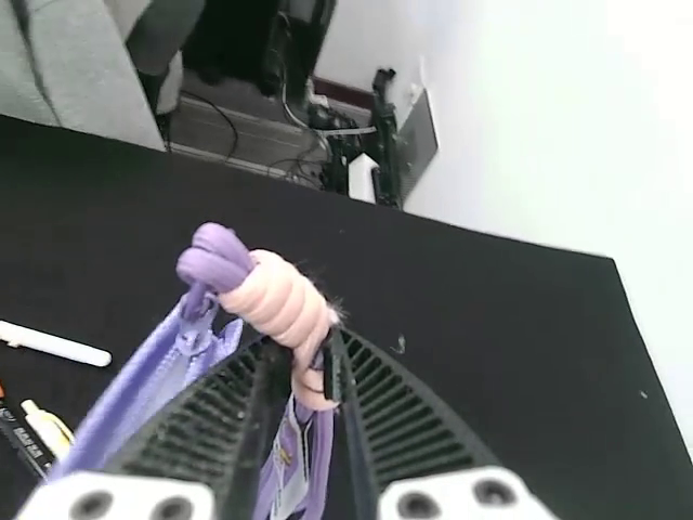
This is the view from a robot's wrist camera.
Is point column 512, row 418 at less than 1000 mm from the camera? Yep.
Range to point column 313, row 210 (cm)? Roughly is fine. 52 cm.
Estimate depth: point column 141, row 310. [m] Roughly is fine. 0.40 m.
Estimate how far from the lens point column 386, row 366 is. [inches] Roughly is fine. 5 in.
